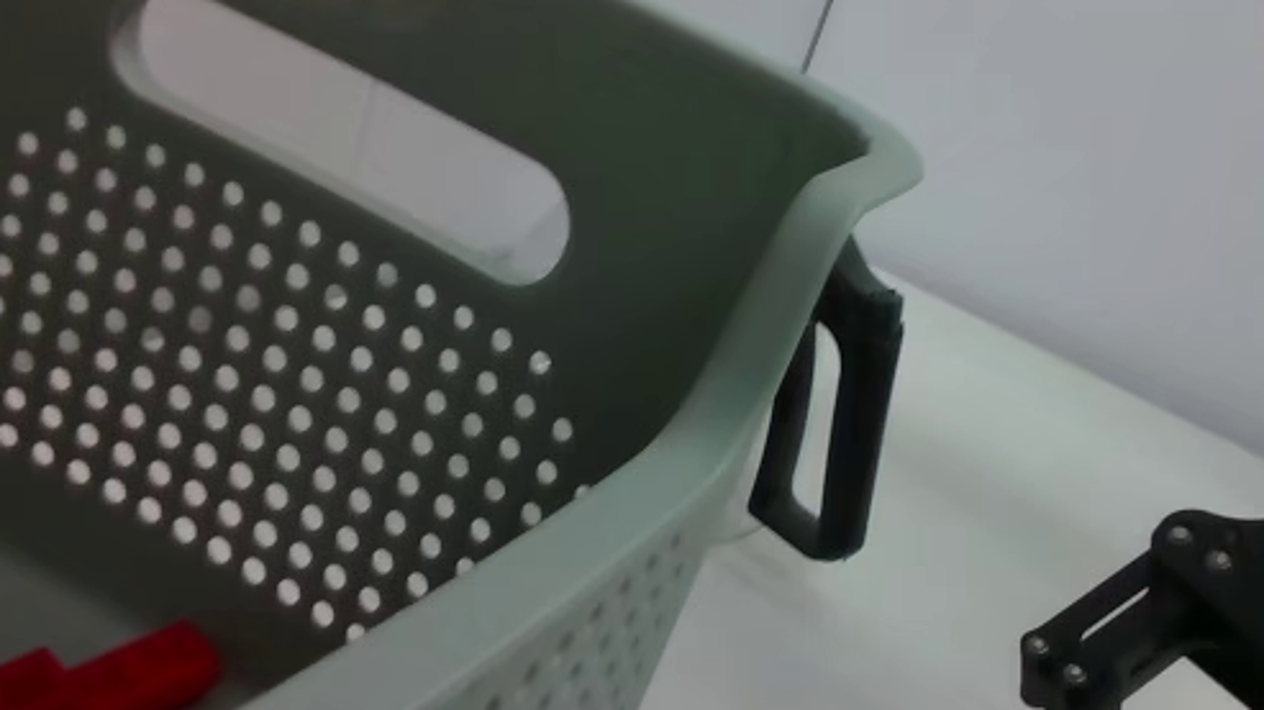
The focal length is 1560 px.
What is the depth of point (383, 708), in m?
0.144
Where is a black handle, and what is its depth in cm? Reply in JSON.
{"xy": [860, 311], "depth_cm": 46.9}
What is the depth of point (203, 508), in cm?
36.4
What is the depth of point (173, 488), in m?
0.366
